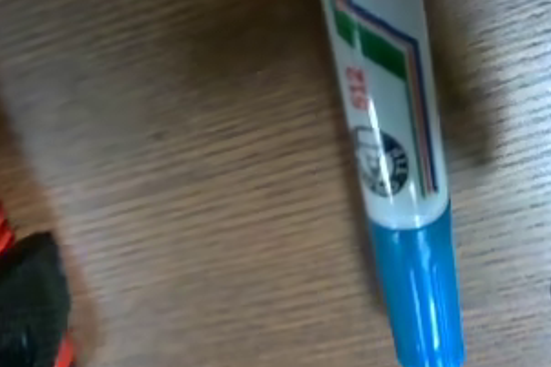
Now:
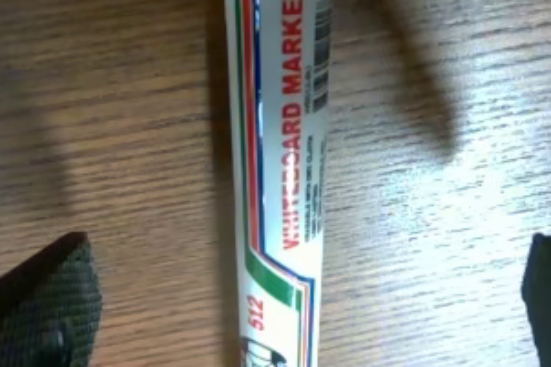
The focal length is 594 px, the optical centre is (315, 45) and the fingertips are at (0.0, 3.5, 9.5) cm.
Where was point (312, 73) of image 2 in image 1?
out of view
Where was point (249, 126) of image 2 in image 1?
out of view
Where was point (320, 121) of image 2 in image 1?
out of view
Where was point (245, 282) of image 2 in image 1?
[341, 53]
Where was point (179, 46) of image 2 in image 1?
out of view
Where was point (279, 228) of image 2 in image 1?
out of view
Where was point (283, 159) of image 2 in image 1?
out of view
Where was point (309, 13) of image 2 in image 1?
out of view
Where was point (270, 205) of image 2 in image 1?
out of view
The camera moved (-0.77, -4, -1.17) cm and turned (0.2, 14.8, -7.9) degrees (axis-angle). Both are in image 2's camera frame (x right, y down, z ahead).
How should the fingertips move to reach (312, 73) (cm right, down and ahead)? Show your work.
In image 1: out of view, so can't triangulate
Depth ≈ 8.4 cm
Right of the camera = (x − centre x) × depth ÷ focal length = (312 − 315) × 8.4 ÷ 594 = 0.0 cm
Down from the camera = (y − centre y) × depth ÷ focal length = (73 − 45) × 8.4 ÷ 594 = 0.4 cm
From the fingertips = (right, down, depth) − fingertips = (0.0, 0.4, 8.4) − (0.0, 3.5, 9.5) = (0.0, -3.1, -1.1) cm
If I closed now, would that point be between the fingertips? no
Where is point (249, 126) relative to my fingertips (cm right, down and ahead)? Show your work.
In image 1: out of view, so can't triangulate
Depth ≈ 8.7 cm
Right of the camera = (x − centre x) × depth ÷ focal length = (249 − 315) × 8.7 ÷ 594 = -1.0 cm
Down from the camera = (y − centre y) × depth ÷ focal length = (126 − 45) × 8.7 ÷ 594 = 1.2 cm
From the fingertips = (right, down, depth) − fingertips = (-1.0, 1.2, 8.7) − (0.0, 3.5, 9.5) = (-1.0, -2.3, -0.8) cm
If I closed now, would that point be between the fingertips? no
